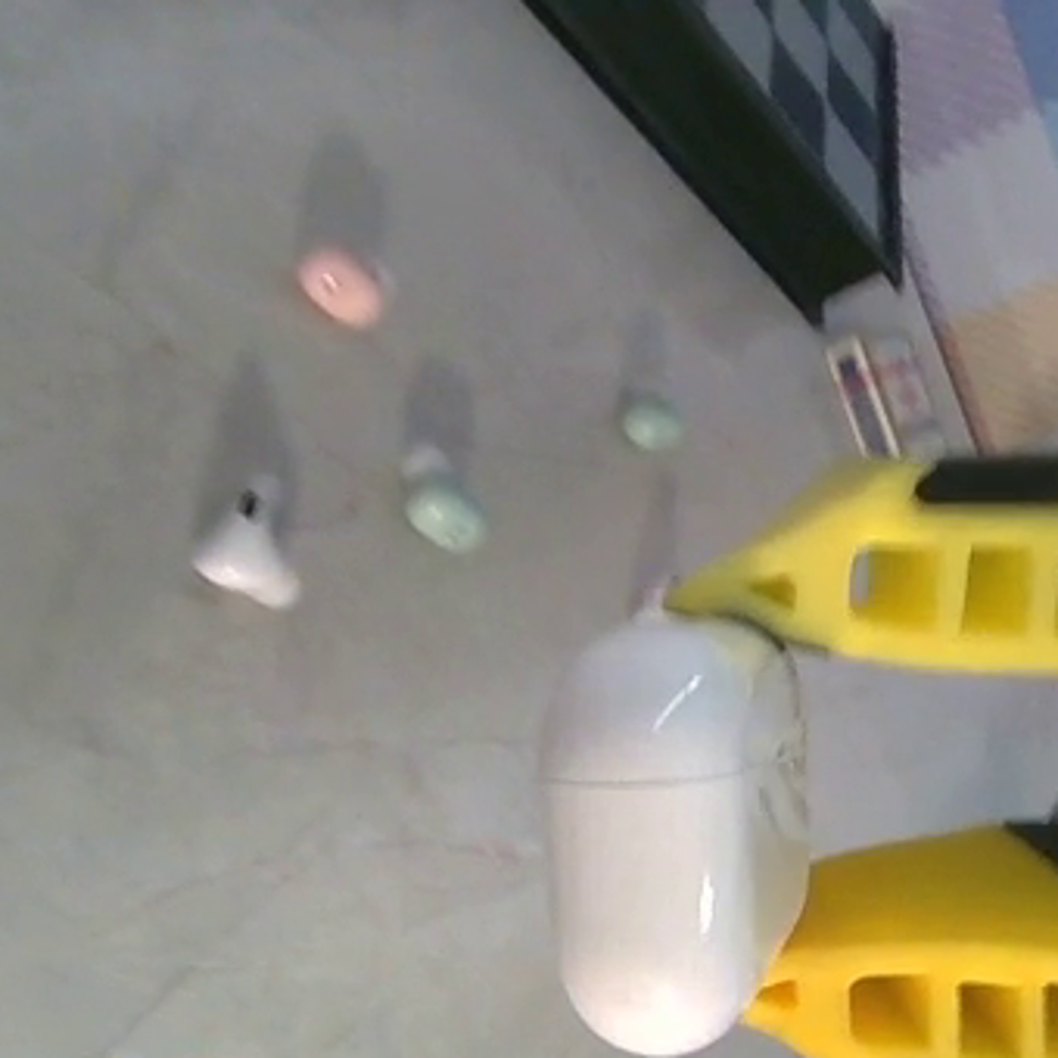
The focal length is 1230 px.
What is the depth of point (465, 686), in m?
0.31
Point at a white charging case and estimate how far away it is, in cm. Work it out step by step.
Pixel: (673, 754)
Edges: (668, 614), (684, 1052)
Size in the image = √((684 - 668)² + (1052 - 614)²) = 438 px
Actual size ≈ 4.4 cm
Distance = focal length × actual size / size in the image = 1230 × 4.4 / 438 = 12.4 cm
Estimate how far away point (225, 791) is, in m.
0.24
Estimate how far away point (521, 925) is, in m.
0.30
